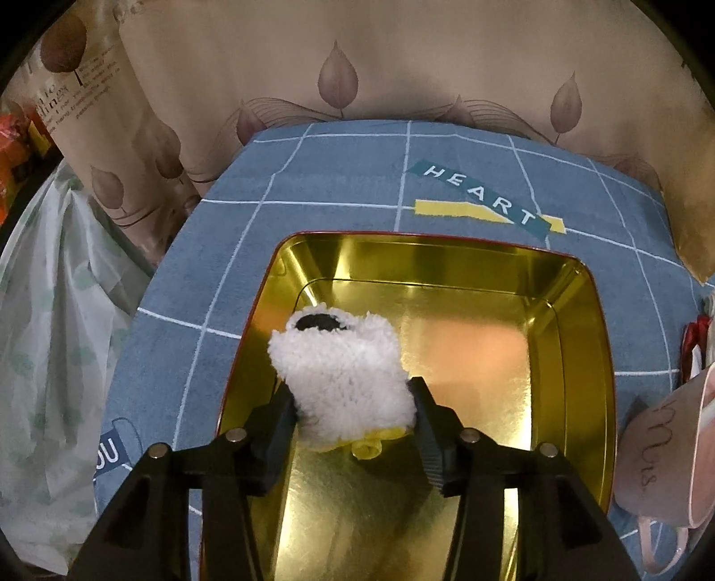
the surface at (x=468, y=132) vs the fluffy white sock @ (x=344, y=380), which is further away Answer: The surface at (x=468, y=132)
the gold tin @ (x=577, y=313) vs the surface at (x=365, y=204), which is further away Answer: The surface at (x=365, y=204)
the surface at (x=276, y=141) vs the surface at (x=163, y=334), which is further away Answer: The surface at (x=276, y=141)
